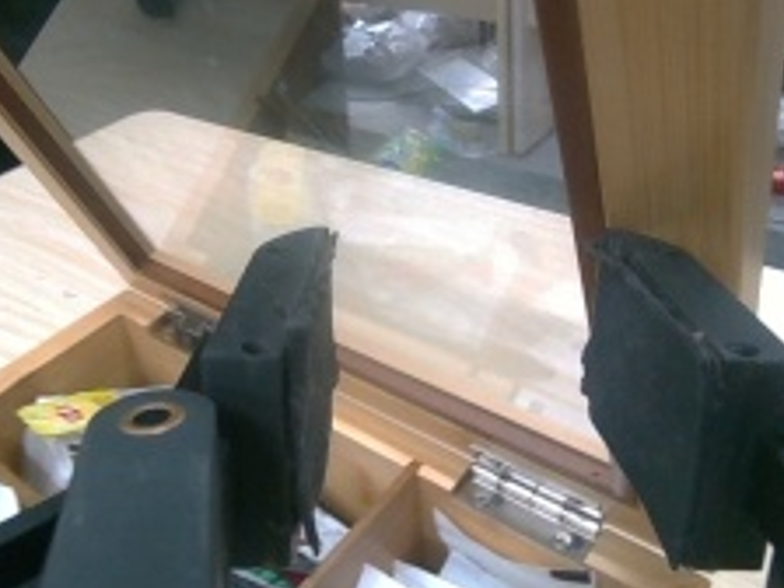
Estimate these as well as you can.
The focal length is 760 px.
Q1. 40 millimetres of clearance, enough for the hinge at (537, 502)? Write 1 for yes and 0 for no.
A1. 1

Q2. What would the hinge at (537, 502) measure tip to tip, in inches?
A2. around 1.5 inches

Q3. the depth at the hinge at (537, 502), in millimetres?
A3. around 201 millimetres

